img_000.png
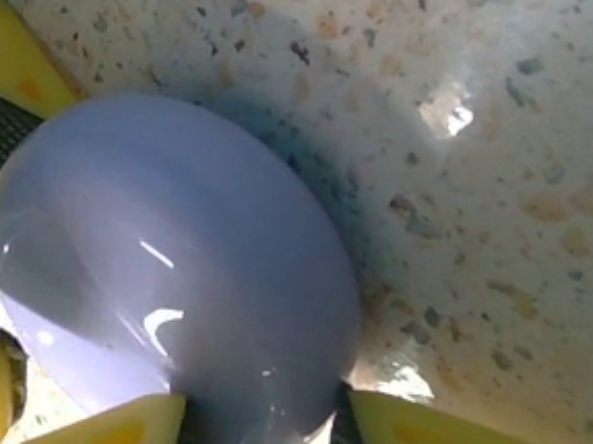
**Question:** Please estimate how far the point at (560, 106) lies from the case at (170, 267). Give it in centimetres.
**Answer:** 4.1

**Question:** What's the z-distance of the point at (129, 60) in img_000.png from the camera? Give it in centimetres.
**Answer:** 10.8

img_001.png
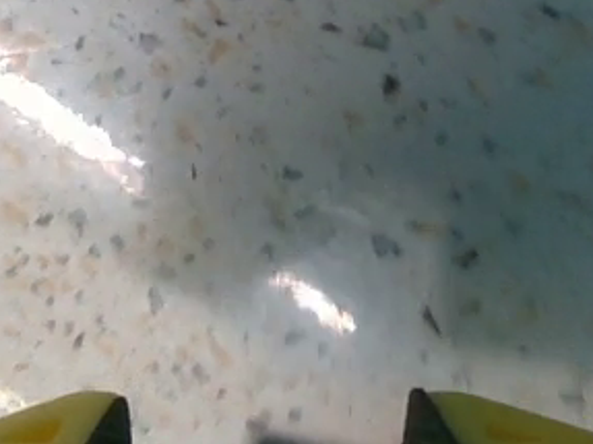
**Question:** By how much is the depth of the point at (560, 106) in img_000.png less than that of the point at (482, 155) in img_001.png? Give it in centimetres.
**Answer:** 2.3

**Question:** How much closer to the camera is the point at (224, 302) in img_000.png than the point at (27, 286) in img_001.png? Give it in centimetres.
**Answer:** 3.1

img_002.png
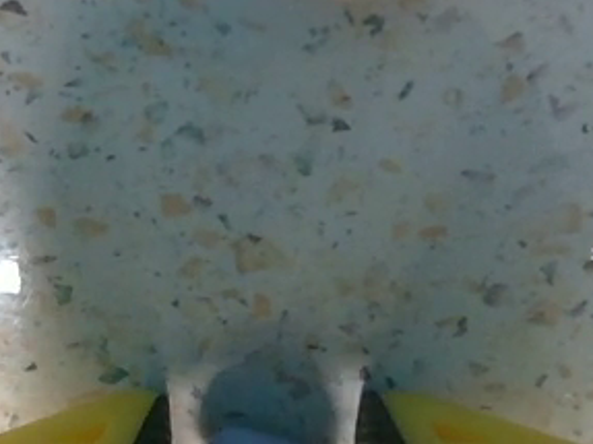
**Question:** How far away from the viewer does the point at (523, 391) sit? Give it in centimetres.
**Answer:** 9.3

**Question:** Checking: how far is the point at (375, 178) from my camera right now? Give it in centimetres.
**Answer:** 8.1

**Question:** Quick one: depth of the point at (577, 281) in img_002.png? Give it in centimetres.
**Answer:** 8.6

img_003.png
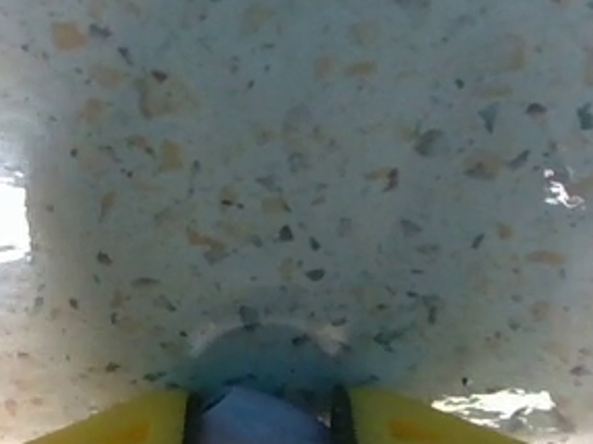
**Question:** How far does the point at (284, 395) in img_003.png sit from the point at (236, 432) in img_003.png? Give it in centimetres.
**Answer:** 0.9

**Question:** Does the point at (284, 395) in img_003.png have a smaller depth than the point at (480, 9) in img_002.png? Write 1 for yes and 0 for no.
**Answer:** 0

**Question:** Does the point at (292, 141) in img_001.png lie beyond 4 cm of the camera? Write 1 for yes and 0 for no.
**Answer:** 1

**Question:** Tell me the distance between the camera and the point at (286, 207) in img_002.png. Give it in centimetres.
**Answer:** 8.2

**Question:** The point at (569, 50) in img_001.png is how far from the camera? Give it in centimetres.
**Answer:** 8.8

